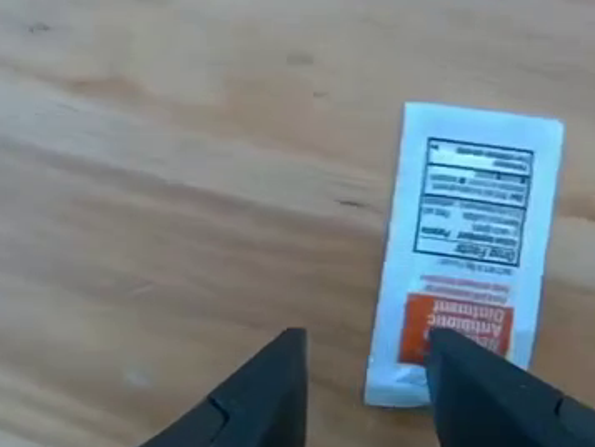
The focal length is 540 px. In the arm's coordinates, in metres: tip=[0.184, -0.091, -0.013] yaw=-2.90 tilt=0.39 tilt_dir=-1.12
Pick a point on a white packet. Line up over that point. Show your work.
White packet: at (477, 155)
Going straight down, the gripper lands at: (374, 339)
Gap right in the picture ≈ 0.023 m
Gap up in the picture ≈ 0.042 m
Picture right, in the arm's axes = (cos(yaw), sin(yaw)) = (cos(-2.90), sin(-2.90)) = (-0.971, -0.239)
Picture up, in the arm's axes = (-sin(yaw), cos(yaw)) = (0.239, -0.971)
Move = gap right * picture right + gap up * picture up = 0.023 * (-0.971, -0.239) + 0.042 * (0.239, -0.971) = (-0.012, -0.046) m
New position = tip + move = (0.184, -0.091) + (-0.012, -0.046) = (0.172, -0.137) m
Distance to move = sqrt((-0.012)^2 + (-0.046)^2) = 0.048 m
Lined up before moving (within 0.02 m)? 0.048 >= 0.02, so no
